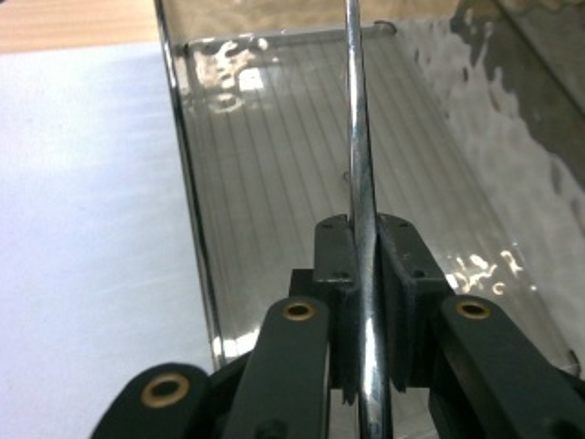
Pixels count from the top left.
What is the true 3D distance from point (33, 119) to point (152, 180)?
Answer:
Roughly 80 millimeters
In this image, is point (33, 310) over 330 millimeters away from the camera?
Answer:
No
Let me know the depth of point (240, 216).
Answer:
Roughly 203 millimeters
